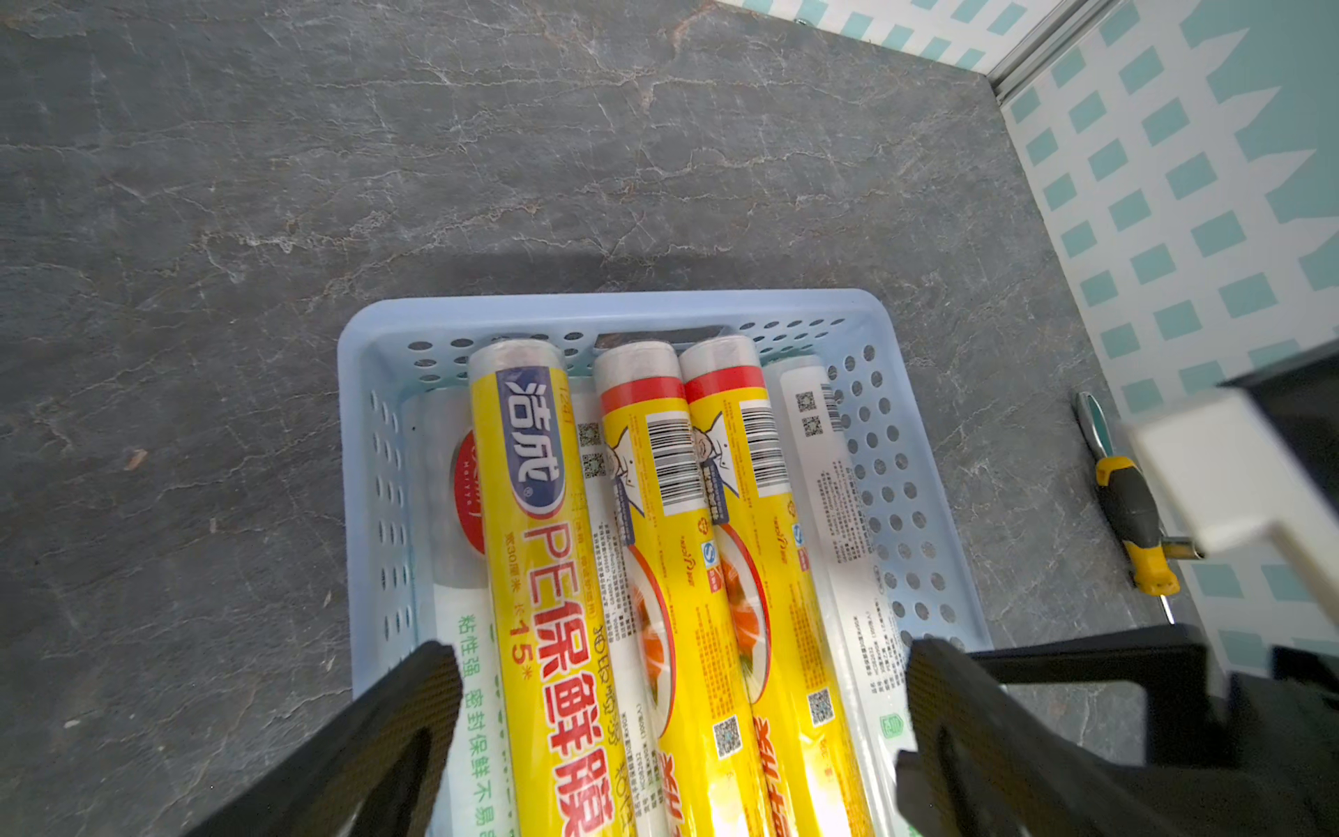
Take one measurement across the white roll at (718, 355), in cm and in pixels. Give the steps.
Actual span ~ 3.6 cm
Edge pixels: (680, 364), (754, 348)
Span in pixels = sqrt((754 - 680)**2 + (364 - 348)**2) = 76 px
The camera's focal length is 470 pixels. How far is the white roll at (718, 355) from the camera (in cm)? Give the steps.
Distance from the camera = focal length * actual span / span in pixels = 470 * 3.6 / 76 = 22.3 cm
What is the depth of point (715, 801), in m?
0.167
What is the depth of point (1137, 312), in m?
0.505
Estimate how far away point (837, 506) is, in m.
0.253
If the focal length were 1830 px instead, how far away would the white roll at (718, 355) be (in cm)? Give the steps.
Distance from the camera = focal length * actual span / span in pixels = 1830 * 3.6 / 76 = 86.7 cm
